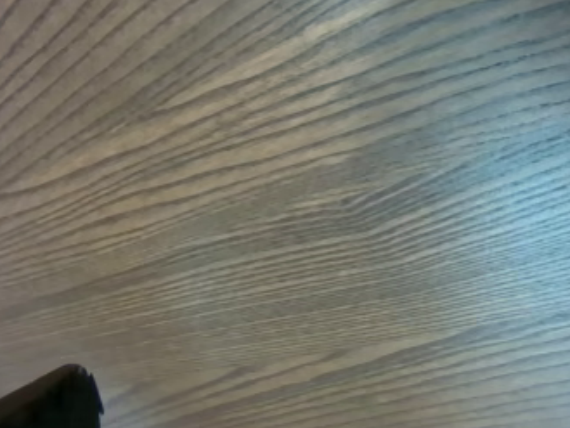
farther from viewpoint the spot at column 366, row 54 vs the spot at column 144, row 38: The spot at column 144, row 38
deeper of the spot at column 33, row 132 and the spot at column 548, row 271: The spot at column 33, row 132
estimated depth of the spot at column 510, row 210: 8.7 inches
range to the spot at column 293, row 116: 9.2 inches
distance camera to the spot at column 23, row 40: 10.5 inches
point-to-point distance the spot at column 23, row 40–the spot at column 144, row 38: 2.5 inches
